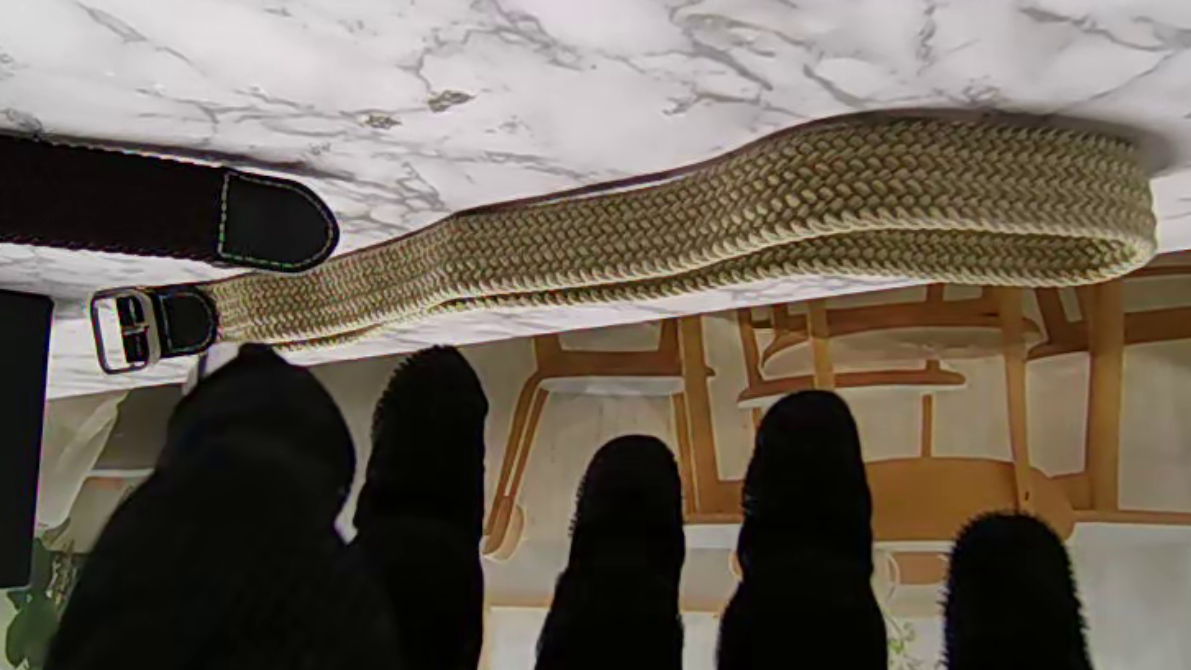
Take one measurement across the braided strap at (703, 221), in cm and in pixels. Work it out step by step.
True size ≈ 27.9 cm
Edges: (359, 249), (1148, 186)
Apparent size = sqrt((1148 - 359)^2 + (249 - 186)^2) = 792 px
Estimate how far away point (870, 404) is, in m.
0.638
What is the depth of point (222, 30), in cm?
20.6
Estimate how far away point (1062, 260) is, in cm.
29.9
